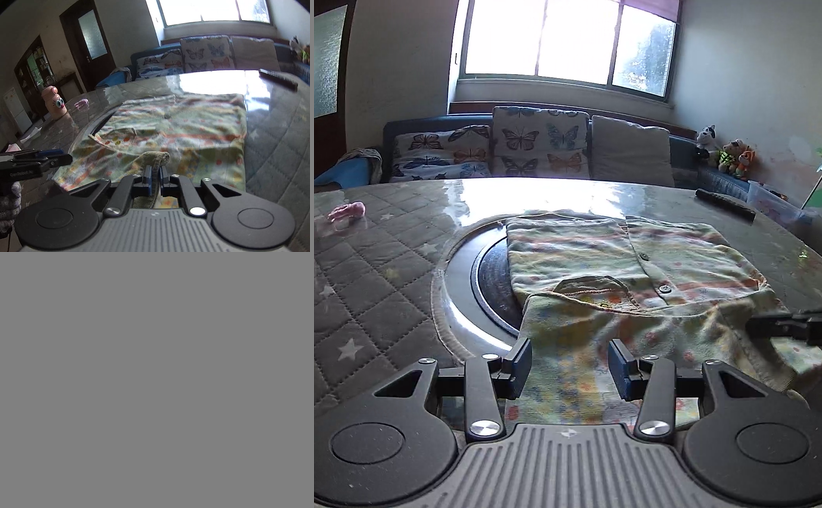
Q1. 8 cm — is the ribbed olive cuff at x=155, y=157 closer than that to the camera? Return a boolean.
A1. false

Q2. Give the depth of the shirt at x=184, y=126 relative to the camera. Roughly is fine.
A2. 27 cm

Q3. Depth estimate for the spot at pixel x=182, y=149, please. Roughly is fine.
A3. 20 cm

